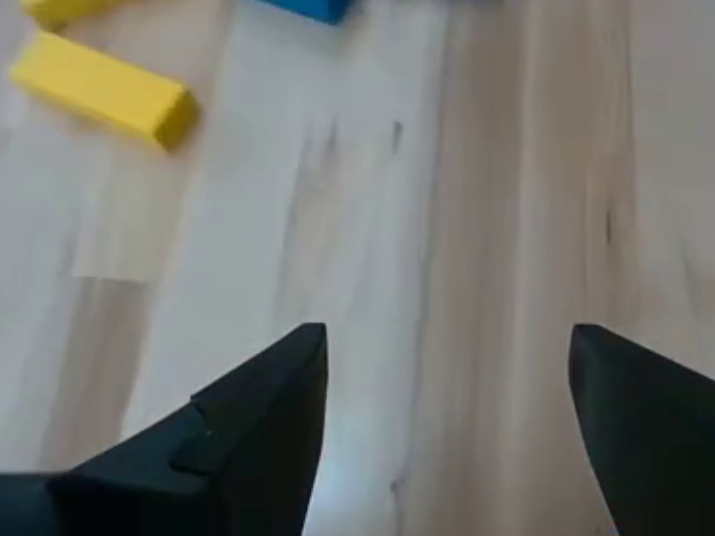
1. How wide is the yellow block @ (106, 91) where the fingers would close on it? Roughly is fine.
approx. 3 cm
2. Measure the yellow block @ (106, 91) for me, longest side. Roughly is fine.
approx. 8 cm
